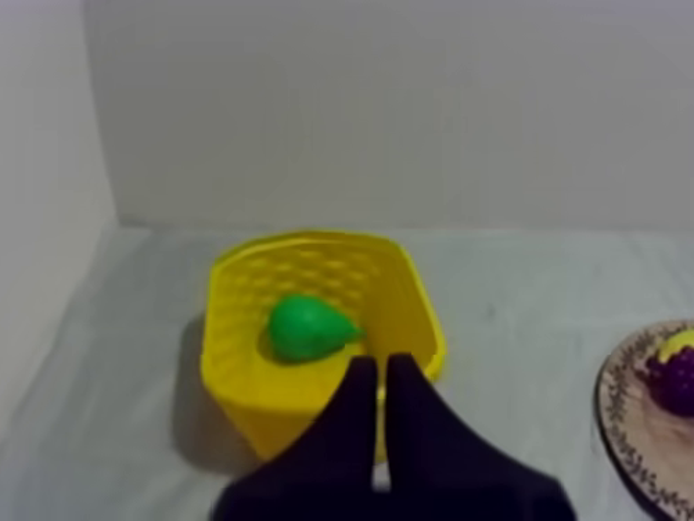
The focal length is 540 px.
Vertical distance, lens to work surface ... 39.9 centimeters.
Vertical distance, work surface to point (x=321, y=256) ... 8.3 centimeters.
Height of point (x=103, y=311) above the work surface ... 0.0 centimeters.
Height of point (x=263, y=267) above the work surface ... 8.1 centimeters.
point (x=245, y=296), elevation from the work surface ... 5.9 centimeters.
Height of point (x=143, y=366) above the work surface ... 0.0 centimeters.
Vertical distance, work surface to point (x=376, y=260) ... 8.6 centimeters.
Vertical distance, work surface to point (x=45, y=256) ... 7.9 centimeters.
